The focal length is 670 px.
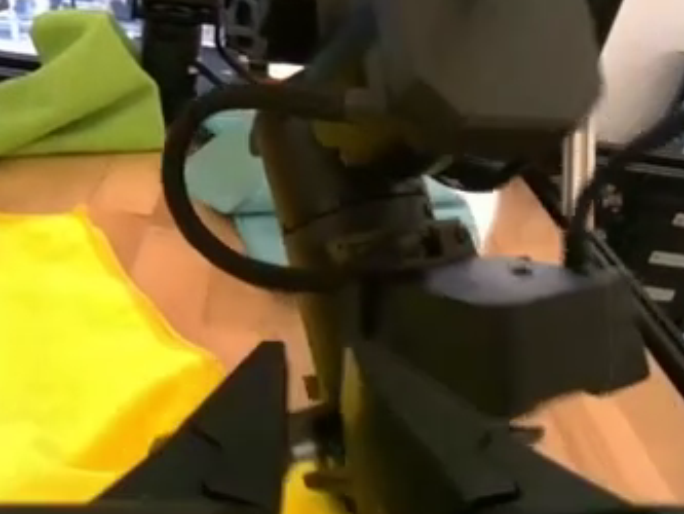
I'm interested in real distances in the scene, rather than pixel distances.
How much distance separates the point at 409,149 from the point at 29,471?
0.627 feet

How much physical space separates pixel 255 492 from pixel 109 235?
0.387 metres

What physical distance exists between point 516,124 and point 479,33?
2.4 cm

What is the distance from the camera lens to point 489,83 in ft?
0.557

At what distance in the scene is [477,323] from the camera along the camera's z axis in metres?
0.174

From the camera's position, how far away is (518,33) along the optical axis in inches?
6.93

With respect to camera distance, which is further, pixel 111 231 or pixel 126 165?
pixel 126 165

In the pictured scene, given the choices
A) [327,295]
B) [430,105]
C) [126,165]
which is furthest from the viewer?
[126,165]

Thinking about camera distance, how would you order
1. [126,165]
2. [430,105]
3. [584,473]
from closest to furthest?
[430,105] < [584,473] < [126,165]

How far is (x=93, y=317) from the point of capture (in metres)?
0.337

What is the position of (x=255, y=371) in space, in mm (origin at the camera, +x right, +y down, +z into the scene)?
(-12, 16, 90)

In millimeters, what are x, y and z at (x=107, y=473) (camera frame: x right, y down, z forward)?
(-93, 87, 254)

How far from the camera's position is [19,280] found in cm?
34.5

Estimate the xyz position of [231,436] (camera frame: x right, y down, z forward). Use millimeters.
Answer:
(-12, 19, 70)

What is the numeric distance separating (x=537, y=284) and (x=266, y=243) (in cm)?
27.7

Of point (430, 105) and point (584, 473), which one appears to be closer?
point (430, 105)

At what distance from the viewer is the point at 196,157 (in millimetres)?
509

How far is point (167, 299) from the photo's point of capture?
37.4cm

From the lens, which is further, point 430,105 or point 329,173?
point 329,173

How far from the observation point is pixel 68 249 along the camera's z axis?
0.378 metres

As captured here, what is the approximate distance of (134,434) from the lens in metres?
0.275

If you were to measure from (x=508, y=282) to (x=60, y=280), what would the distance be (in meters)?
0.261
